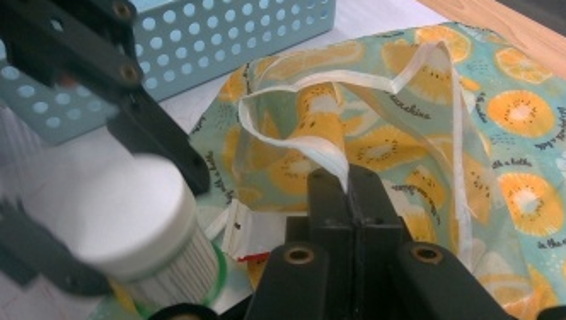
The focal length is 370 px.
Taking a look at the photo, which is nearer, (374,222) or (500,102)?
(374,222)

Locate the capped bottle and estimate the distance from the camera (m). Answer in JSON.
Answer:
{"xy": [145, 227], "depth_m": 0.107}

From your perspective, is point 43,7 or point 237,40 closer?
point 43,7

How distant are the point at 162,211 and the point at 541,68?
12.57 inches

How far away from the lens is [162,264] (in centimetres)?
10.9

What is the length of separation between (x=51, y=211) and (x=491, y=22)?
0.435 metres

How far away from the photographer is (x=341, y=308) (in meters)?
0.078

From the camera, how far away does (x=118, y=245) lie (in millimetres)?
104

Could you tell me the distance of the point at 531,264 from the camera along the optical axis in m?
0.203

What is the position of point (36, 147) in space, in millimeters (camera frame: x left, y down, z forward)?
(188, -9, 296)

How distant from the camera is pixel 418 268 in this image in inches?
2.60

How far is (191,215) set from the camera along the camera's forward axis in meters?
0.118

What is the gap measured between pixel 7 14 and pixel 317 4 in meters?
0.253

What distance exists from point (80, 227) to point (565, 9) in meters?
1.720

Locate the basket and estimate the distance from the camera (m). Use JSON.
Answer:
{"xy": [227, 22], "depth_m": 0.292}

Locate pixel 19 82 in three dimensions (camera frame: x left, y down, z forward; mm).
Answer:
(167, -49, 247)

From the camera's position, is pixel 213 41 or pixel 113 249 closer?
pixel 113 249

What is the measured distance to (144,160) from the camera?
0.415 feet

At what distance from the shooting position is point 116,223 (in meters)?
0.109
